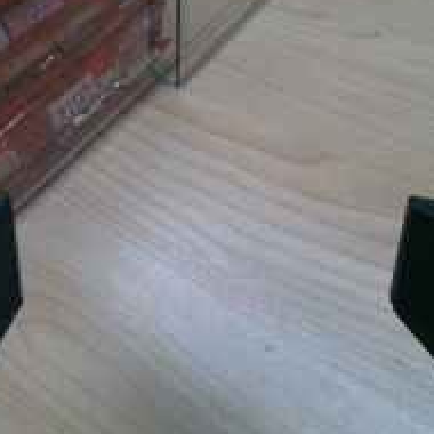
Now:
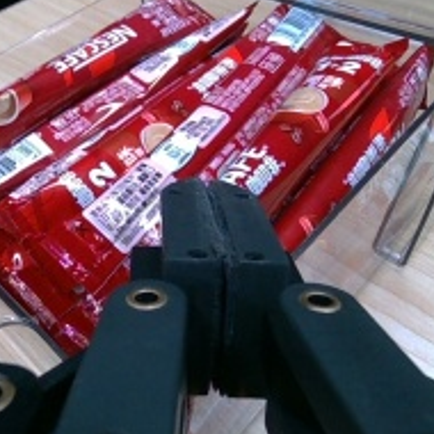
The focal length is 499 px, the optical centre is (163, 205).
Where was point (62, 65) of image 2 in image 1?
out of view
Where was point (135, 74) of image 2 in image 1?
out of view
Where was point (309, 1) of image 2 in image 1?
out of view
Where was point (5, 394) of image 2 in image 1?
on the gripper
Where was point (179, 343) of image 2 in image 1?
on the gripper
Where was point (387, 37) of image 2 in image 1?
out of view
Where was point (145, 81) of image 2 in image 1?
out of view
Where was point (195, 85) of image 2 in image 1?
out of view
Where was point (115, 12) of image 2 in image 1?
out of view
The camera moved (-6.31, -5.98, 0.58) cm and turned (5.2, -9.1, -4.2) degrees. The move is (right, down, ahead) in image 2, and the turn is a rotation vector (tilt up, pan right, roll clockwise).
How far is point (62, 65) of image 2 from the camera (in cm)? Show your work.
In image 1: out of view, so can't triangulate
Depth by eye ≈ 17.5 cm
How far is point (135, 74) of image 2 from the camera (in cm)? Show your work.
In image 1: out of view, so can't triangulate
Depth by eye ≈ 18.3 cm
